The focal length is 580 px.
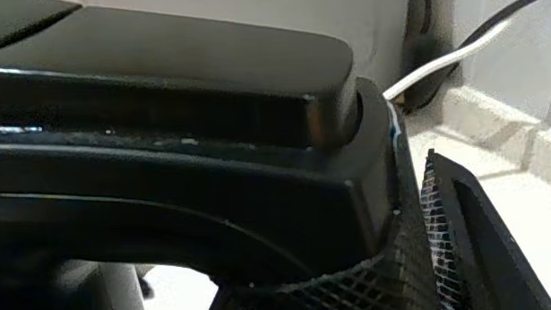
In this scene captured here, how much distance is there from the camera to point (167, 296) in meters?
0.395

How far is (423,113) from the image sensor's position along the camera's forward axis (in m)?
0.633

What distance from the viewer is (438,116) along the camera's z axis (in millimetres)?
618

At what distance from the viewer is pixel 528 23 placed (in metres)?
0.506

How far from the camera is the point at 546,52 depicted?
0.496 metres

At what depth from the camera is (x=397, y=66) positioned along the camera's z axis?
24.16 inches

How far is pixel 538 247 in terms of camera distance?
1.422 feet

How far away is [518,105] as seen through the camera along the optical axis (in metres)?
0.536
